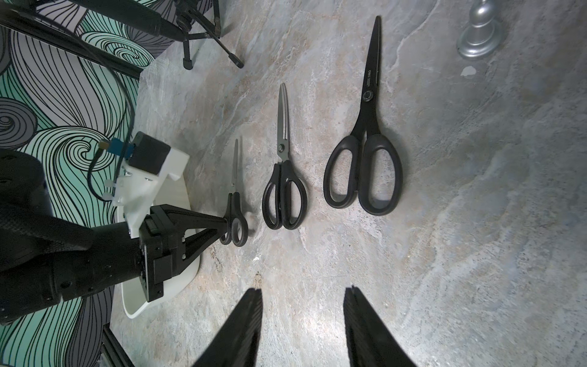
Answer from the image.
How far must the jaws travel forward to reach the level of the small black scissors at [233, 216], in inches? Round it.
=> 7 inches.
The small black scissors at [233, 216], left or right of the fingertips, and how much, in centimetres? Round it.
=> Left: 9 centimetres.
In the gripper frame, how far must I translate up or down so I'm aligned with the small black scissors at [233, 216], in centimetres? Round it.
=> Down: 8 centimetres.
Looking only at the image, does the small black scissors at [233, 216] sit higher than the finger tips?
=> Yes.
